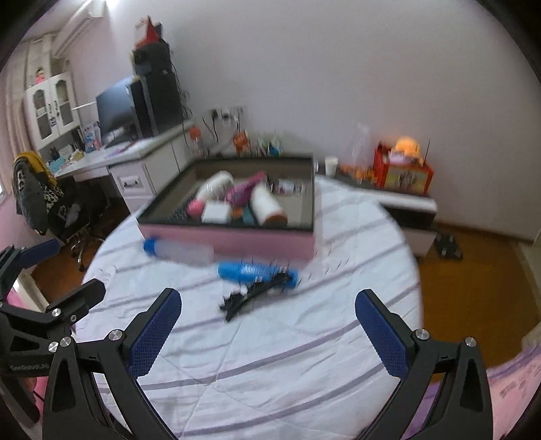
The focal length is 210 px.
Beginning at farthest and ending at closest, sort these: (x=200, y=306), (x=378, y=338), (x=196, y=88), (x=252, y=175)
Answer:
(x=196, y=88)
(x=252, y=175)
(x=200, y=306)
(x=378, y=338)

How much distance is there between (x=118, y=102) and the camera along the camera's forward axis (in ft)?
3.195

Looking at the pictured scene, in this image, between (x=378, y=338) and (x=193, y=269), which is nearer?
(x=378, y=338)

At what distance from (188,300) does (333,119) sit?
1130 millimetres

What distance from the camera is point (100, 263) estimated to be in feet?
0.956

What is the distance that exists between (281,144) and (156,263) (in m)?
1.088

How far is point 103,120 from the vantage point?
107.0 centimetres

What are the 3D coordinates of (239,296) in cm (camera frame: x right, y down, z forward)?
(-3.2, 7.5, 23.4)

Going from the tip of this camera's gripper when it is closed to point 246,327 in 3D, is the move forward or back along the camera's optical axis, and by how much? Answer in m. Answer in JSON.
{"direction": "forward", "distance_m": 0.082}

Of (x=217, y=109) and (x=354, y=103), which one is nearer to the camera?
(x=354, y=103)

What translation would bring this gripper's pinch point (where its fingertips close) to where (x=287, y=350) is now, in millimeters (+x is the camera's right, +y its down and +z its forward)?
(20, 83, 57)

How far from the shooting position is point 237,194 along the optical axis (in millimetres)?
327

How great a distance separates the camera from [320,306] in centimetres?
22.2

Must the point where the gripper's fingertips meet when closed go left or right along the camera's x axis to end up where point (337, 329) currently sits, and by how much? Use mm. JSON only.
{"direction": "right", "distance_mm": 75}

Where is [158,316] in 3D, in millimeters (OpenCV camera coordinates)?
(-50, 39, 81)

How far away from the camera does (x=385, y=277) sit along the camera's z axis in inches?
9.38

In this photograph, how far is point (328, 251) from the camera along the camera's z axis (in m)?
0.284

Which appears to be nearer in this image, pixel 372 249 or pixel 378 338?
pixel 378 338

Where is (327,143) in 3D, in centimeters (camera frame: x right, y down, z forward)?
(35.3, -50.9, 109.4)

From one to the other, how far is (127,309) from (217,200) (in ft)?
0.768

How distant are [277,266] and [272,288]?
0.133 feet

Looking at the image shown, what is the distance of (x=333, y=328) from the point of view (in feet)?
0.652

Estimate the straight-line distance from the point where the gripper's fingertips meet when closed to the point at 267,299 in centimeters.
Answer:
11.6

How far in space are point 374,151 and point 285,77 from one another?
647 millimetres

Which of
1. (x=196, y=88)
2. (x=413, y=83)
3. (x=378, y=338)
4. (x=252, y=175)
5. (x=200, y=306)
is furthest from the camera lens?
(x=196, y=88)

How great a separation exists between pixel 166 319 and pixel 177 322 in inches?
6.18

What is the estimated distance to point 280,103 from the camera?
101.0 centimetres
